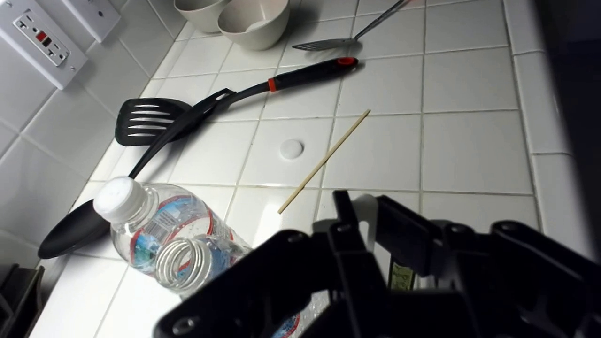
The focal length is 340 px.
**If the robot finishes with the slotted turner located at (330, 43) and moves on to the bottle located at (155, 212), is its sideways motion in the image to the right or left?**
left

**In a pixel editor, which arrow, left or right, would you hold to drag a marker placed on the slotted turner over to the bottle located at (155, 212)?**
left

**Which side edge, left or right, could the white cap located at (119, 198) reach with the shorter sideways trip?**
left

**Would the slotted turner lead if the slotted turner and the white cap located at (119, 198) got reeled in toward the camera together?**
no

